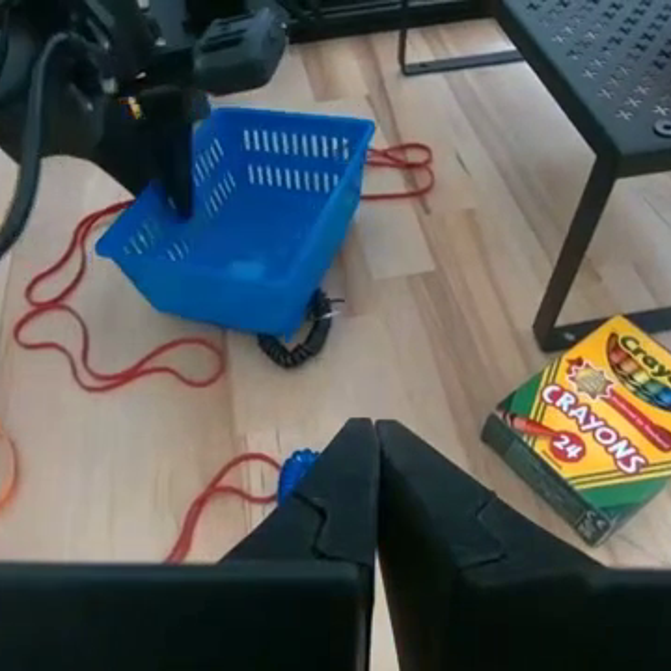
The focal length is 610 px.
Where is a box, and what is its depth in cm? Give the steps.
Location: (601, 429)
Edges: (553, 363), (670, 480)
Apparent span = sqrt((670 - 553)^2 + (480 - 363)^2) = 165 px
Real span ≈ 7.3 cm
Depth = focal length * real span / apparent span = 610 * 7.3 / 165 = 27.0 cm
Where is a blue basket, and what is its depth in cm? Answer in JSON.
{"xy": [248, 295], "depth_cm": 31.2}
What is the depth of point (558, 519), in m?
0.280
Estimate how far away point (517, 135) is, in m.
0.461
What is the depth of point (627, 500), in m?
0.257
